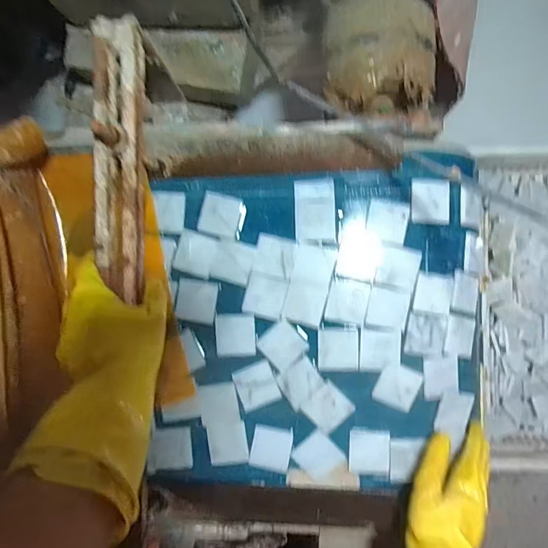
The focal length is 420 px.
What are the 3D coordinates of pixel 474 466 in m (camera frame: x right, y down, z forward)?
(0.227, 0.218, 0.481)

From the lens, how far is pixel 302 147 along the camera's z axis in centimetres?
50.9

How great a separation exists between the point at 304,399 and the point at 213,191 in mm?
274

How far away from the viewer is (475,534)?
452 millimetres

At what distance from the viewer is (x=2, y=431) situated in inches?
13.60

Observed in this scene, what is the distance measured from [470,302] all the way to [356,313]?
0.153m

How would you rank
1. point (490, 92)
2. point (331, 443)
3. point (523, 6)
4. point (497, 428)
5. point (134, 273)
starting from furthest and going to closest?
point (490, 92) → point (523, 6) → point (497, 428) → point (331, 443) → point (134, 273)

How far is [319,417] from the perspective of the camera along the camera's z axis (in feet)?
1.664

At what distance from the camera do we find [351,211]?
0.508 metres

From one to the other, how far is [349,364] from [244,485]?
197 mm

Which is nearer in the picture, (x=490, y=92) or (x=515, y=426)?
(x=515, y=426)

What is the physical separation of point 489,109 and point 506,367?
115.0 centimetres

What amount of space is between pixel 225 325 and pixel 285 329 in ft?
0.240

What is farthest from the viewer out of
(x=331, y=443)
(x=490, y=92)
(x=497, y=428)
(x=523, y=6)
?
(x=490, y=92)

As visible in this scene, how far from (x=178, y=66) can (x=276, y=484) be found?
2.131ft

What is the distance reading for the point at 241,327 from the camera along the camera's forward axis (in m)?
0.517

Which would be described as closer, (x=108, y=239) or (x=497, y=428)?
(x=108, y=239)

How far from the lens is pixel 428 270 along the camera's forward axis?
0.513 metres

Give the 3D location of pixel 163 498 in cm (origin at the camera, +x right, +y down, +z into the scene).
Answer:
(-13.4, 27.4, 51.6)

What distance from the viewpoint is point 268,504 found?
54.1 cm

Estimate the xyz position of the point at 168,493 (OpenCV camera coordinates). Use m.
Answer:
(-0.129, 0.267, 0.517)

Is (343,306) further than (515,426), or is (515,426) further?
(515,426)

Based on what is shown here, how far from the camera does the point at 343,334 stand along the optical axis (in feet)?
1.670
